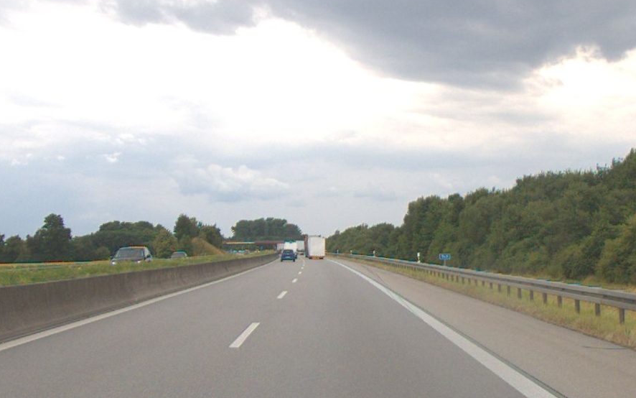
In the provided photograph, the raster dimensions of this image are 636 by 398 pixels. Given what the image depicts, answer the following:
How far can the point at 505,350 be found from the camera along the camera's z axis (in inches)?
699

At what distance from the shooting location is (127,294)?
3226cm

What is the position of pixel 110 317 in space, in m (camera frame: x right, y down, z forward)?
(-4.72, 2.57, 26.43)

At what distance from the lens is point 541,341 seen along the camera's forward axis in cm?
1929

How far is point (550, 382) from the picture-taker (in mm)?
13411

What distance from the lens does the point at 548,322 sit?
24891 millimetres

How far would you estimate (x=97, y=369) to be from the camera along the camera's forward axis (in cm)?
1498

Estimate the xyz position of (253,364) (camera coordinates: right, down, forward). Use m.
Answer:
(-0.88, 2.14, 15.63)

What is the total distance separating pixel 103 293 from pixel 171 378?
15.5 metres

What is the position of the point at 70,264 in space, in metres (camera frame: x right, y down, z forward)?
(-6.71, 1.70, 31.62)

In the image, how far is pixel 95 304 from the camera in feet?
89.7

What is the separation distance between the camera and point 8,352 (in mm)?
17752

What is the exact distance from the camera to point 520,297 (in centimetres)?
3440
